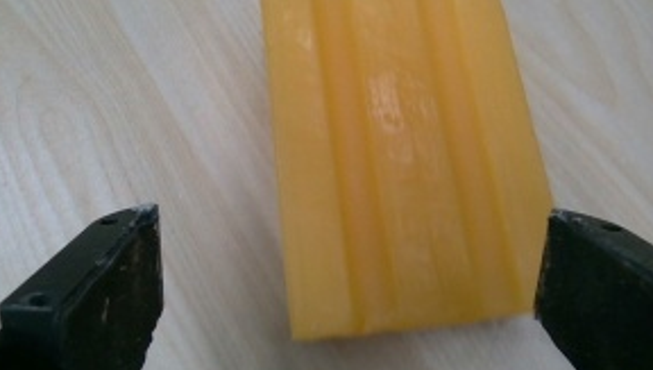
Q: What distance is the block at column 400, row 137 from the camera at, in cm? Format: JSON
A: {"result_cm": 13.4}
Q: need distance the spot at pixel column 128, row 121 to the spot at pixel column 55, row 246
Report lengths in cm. Format: JSON
A: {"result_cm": 4.6}
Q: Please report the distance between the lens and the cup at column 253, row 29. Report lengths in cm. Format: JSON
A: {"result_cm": null}
